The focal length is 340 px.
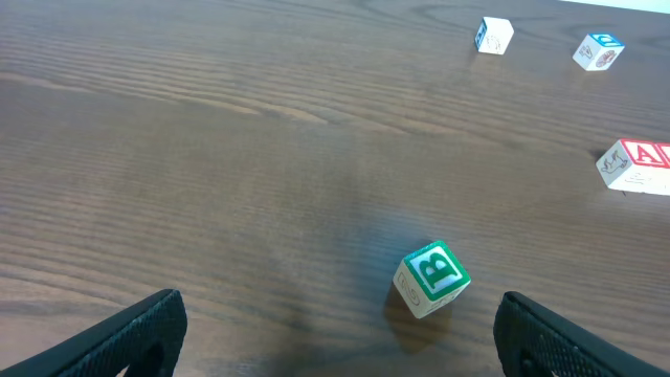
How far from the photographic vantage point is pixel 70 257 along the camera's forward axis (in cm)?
21.3

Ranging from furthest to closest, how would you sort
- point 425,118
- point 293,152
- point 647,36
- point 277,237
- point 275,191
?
1. point 647,36
2. point 425,118
3. point 293,152
4. point 275,191
5. point 277,237

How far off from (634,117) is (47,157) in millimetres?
537

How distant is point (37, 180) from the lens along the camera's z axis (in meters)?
0.246

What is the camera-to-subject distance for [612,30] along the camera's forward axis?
463 mm

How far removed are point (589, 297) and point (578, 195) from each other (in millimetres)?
91

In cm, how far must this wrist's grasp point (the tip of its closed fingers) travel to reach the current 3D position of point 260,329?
11.9

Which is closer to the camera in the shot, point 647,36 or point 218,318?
point 218,318

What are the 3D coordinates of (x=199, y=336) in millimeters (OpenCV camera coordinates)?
(-78, 84, 190)

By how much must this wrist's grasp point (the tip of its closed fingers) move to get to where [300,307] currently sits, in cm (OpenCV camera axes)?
(-2.1, 3.8, 10.9)

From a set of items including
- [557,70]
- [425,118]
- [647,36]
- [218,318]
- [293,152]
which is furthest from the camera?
[647,36]

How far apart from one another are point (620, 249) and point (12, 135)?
477 millimetres

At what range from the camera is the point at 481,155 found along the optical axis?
29.5 centimetres

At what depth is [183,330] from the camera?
3.81 inches

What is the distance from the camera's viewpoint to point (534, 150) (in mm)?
304

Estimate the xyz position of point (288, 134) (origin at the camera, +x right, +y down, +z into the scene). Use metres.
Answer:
(-0.043, -0.046, 0.293)

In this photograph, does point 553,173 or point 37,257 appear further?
point 553,173

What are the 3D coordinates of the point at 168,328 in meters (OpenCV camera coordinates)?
(-0.044, 0.036, 0.087)

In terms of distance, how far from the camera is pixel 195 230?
0.230 meters

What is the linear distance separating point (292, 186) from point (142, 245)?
4.24 inches

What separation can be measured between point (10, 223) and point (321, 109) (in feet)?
0.797

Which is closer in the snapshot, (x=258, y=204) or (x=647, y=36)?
(x=258, y=204)

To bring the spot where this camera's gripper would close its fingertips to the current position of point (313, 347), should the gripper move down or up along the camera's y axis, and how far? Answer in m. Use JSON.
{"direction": "down", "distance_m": 0.056}

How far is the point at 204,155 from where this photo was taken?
0.272 m

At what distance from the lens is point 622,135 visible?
32.7 centimetres

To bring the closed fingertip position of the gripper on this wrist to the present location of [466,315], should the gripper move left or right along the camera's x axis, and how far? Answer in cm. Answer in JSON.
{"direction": "right", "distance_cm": 8.0}

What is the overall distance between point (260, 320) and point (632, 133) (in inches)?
15.03
